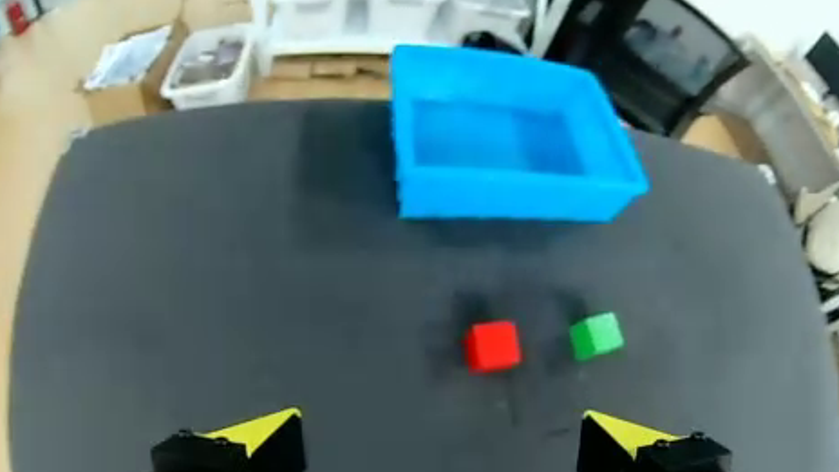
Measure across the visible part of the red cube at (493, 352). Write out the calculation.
Real size ~ 3.4 cm
Edge pixels: (488, 322), (496, 369)
Size in the image = sqrt((496 - 488)**2 + (369 - 322)**2) = 48 px
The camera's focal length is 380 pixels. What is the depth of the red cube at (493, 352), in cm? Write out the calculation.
Distance from the camera = focal length * real size / size in the image = 380 * 3.4 / 48 = 26.9 cm
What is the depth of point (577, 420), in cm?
28.9
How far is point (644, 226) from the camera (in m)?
0.392
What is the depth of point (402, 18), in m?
1.186
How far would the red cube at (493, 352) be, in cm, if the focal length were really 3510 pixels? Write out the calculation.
Distance from the camera = focal length * real size / size in the image = 3510 * 3.4 / 48 = 248.6 cm
